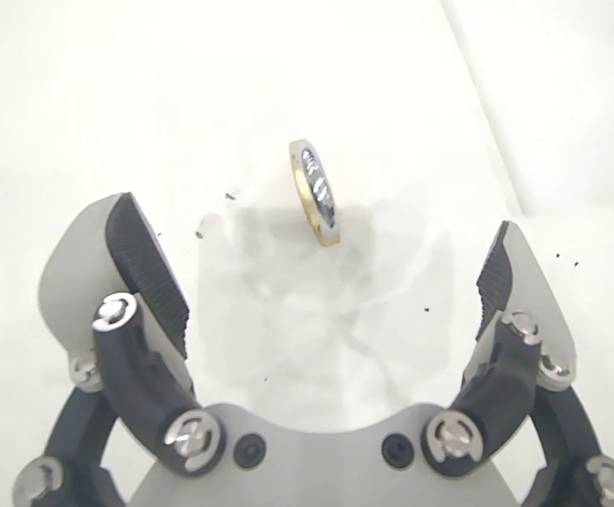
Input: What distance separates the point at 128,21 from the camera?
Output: 17 cm.
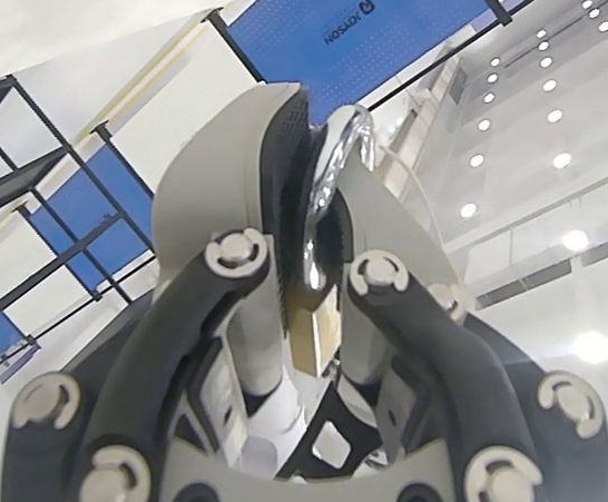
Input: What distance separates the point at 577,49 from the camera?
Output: 1036 cm.
